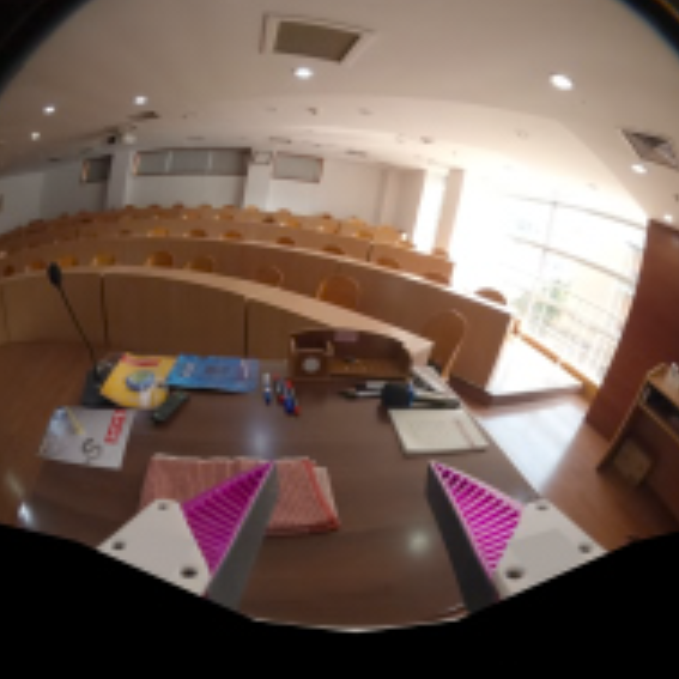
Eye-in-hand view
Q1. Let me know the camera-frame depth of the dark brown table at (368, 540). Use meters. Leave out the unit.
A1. 0.493

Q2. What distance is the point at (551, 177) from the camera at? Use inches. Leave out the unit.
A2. 116.6

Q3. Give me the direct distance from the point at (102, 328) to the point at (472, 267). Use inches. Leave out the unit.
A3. 237.6

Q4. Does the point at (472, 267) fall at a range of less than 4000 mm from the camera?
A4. no

